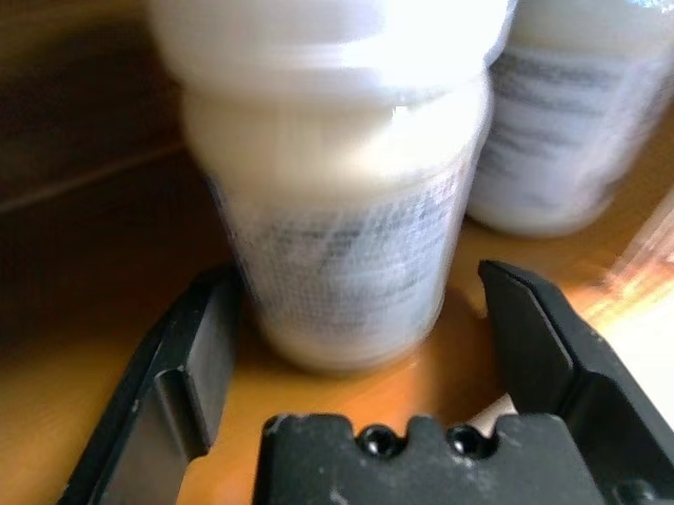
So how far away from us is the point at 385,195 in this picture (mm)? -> 64 millimetres.
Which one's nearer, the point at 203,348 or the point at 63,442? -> The point at 203,348.
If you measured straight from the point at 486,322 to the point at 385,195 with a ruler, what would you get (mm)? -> 66 millimetres.
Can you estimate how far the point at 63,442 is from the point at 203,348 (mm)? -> 54 millimetres.
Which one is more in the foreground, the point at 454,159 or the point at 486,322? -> The point at 454,159.
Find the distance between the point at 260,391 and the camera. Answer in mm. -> 102 millimetres.
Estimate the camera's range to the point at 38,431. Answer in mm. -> 99 millimetres.
